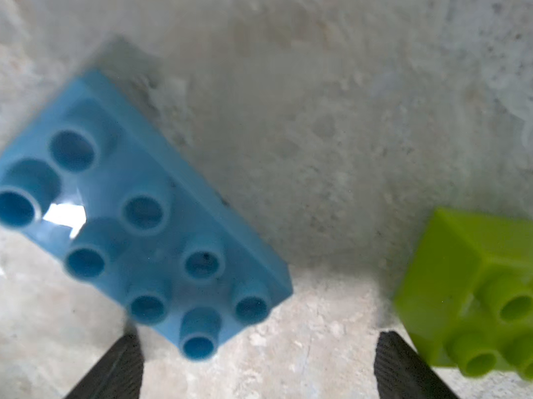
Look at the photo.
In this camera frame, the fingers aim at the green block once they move up.
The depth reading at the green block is 71 mm.
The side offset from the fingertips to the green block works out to 51 mm to the right.
